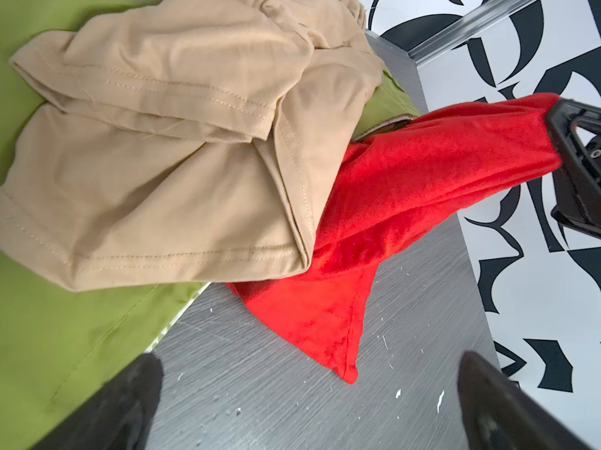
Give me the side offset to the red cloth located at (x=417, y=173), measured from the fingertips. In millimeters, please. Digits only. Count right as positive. 81
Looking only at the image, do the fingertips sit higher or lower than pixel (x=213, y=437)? higher
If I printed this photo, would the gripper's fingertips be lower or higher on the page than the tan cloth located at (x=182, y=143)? lower
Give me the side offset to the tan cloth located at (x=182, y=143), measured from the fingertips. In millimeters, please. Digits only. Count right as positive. -71
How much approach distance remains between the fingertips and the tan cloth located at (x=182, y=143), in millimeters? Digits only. 116
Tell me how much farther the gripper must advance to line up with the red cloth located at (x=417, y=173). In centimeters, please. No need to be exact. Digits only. 13
